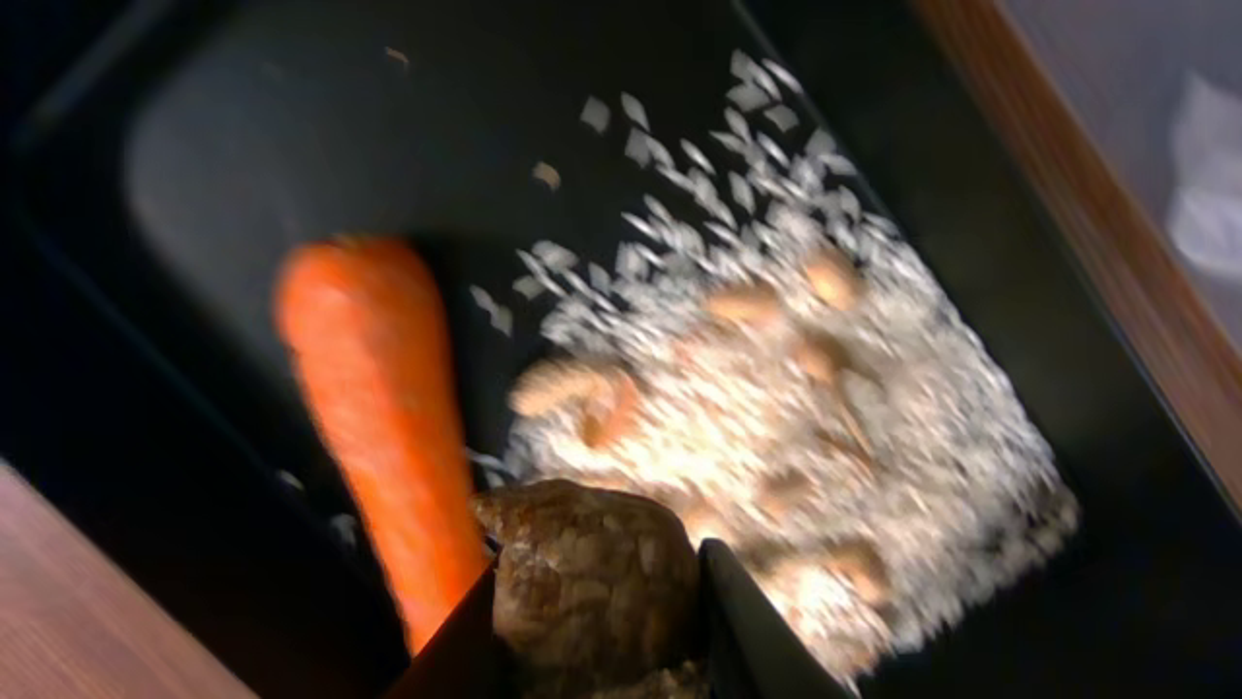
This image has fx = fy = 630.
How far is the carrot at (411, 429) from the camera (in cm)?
13.3
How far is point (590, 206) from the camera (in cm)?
15.2
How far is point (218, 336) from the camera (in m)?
0.161
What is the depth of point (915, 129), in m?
0.129
